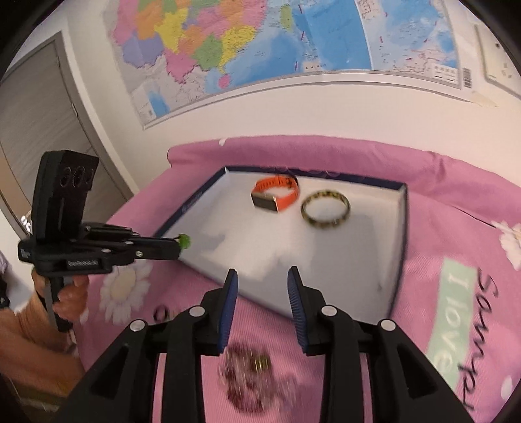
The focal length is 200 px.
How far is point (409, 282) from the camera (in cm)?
14.5
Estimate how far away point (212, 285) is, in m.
0.213
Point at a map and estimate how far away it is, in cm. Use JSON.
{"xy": [198, 66], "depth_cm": 31.7}
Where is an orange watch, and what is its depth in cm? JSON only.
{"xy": [268, 201], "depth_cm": 25.8}
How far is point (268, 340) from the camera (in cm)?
15.5
